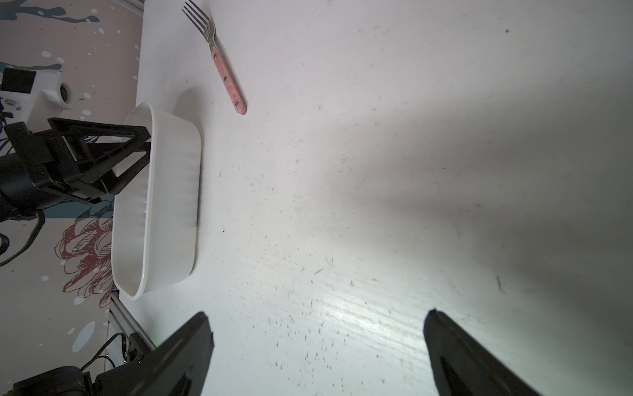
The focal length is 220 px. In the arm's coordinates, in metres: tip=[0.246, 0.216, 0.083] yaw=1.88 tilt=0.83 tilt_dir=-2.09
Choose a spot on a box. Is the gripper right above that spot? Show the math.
Box: pixel (172, 205)
Going straight down, the gripper lands at: (384, 284)
Error right in the picture ≈ -0.259 m
Error up in the picture ≈ 0.059 m
Picture right, in the arm's axes = (cos(yaw), sin(yaw)) = (cos(1.88), sin(1.88)) = (-0.304, 0.953)
Picture up, in the arm's axes = (-sin(yaw), cos(yaw)) = (-0.953, -0.304)
Move = error right × picture right + error up × picture up = -0.259 × (-0.304, 0.953) + 0.059 × (-0.953, -0.304) = (0.023, -0.265) m
New position = tip + move = (0.246, 0.216) + (0.023, -0.265) = (0.269, -0.049) m
Length of the move = √(0.023² + (-0.265)²) = 0.266 m
Lined up (within 0.02 m)? 0.266 ≥ 0.02, so no
